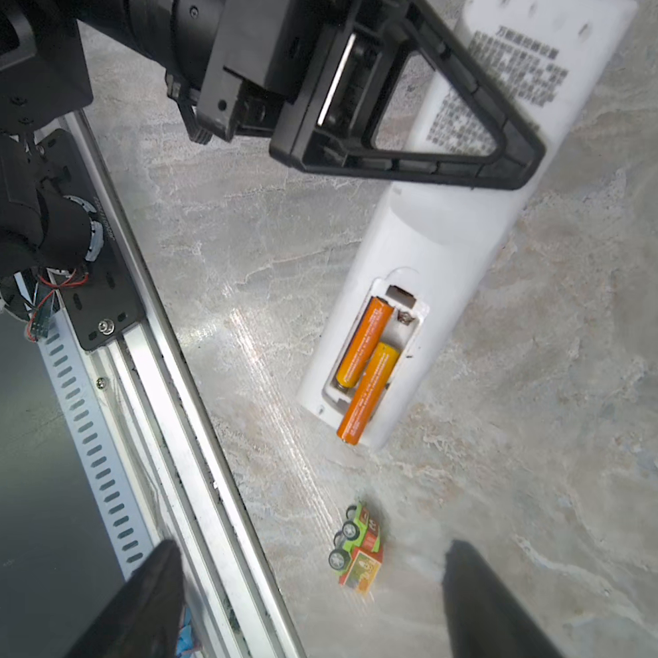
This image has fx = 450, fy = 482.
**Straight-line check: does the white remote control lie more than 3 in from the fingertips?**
Yes.

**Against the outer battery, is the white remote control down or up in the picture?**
Up.

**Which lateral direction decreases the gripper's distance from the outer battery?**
Right.

